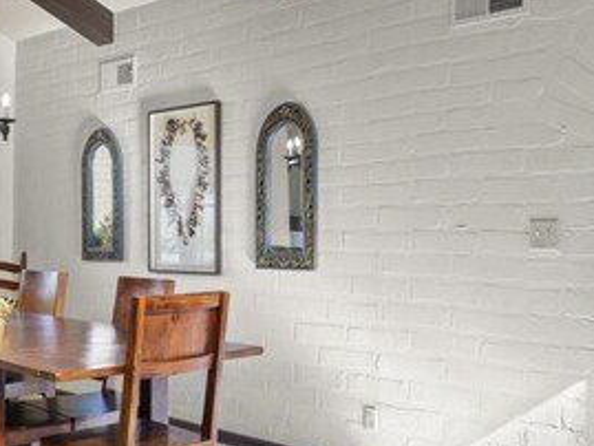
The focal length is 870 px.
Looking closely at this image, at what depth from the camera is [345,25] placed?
4330mm

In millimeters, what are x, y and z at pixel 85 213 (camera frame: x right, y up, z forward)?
(-1467, 68, 5992)

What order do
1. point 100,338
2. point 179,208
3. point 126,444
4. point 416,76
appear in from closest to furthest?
point 126,444, point 100,338, point 416,76, point 179,208

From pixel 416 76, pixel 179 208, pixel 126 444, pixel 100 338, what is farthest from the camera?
pixel 179 208

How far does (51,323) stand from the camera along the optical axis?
390cm

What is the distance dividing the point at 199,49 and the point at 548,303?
2611 mm

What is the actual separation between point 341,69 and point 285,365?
5.15 feet

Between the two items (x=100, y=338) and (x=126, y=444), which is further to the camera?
(x=100, y=338)

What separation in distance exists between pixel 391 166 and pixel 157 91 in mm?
1910

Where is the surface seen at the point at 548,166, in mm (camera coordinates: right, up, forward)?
(1031, 230, 3558)

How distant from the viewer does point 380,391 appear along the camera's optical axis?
4.16m

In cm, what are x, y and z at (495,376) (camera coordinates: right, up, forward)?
(86, -66, 373)

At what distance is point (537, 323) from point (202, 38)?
8.63 feet

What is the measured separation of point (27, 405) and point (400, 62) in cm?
225

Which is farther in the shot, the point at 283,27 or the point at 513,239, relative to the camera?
the point at 283,27

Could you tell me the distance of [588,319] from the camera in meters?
3.45

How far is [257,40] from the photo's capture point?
15.7 ft

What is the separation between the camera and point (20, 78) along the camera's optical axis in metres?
6.53

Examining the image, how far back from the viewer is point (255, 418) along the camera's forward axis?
475 cm

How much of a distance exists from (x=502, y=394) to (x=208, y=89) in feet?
8.05

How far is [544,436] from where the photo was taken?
356cm

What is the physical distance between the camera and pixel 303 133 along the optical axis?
4.51 metres

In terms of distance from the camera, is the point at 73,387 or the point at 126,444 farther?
the point at 73,387
